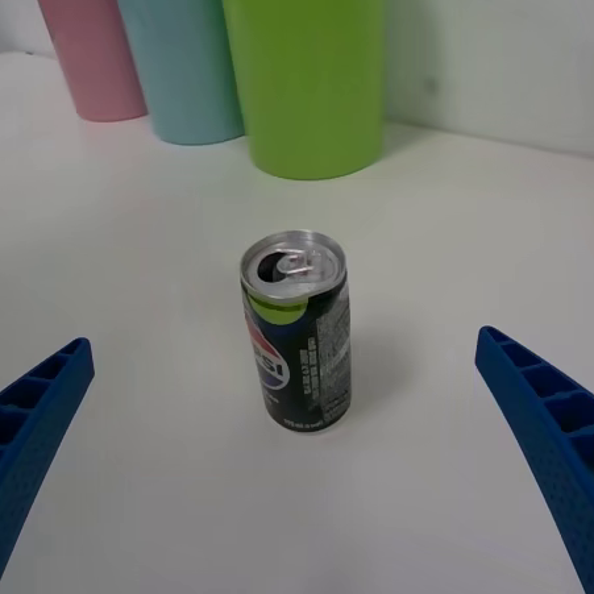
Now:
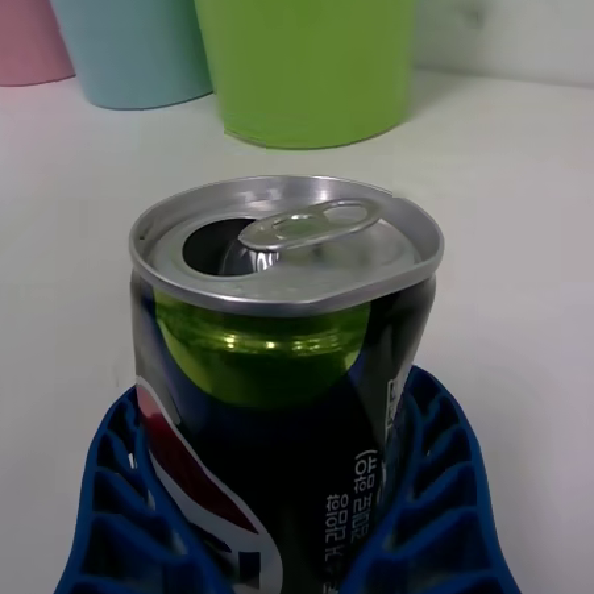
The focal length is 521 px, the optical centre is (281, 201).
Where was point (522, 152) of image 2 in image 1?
[446, 186]
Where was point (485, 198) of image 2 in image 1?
[413, 216]
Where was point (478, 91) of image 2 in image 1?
[432, 141]
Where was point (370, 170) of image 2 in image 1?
[346, 195]
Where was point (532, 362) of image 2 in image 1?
[412, 305]
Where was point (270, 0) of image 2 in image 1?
[284, 87]
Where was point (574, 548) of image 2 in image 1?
[405, 378]
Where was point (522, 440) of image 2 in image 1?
[395, 338]
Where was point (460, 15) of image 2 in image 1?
[421, 86]
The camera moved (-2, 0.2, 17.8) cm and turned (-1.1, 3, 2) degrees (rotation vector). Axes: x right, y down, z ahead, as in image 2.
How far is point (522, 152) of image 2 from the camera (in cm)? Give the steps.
Same point in image 1: (446, 186)
Lens distortion: small
Without the rotation = (446, 186) rotated by (1.1, -3, -2) degrees = (416, 171)
Parallax in x = 416 - 522 = -106 px
Pixels from centre = 416 - 281 = 135 px
Depth = (focal length · move right - pixels from centre · move ahead) / parallax = (521 · (-2) - 135 · 17.8) / (-106) = (-1042 - 2403) / (-106) = -3445 / (-106) = 32.5 cm
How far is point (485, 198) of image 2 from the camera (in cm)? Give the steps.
Same point in image 1: (413, 216)
Lens distortion: small
Without the rotation = (413, 216) rotated by (1.1, -3, -2) degrees = (385, 202)
Parallax in x = 385 - 485 = -100 px
Pixels from centre = 385 - 281 = 104 px
Depth = (focal length · move right - pixels from centre · move ahead) / parallax = (521 · (-2) - 104 · 17.8) / (-100) = (-1042 - 1851.2) / (-100) = -2893.2 / (-100) = 28.9 cm
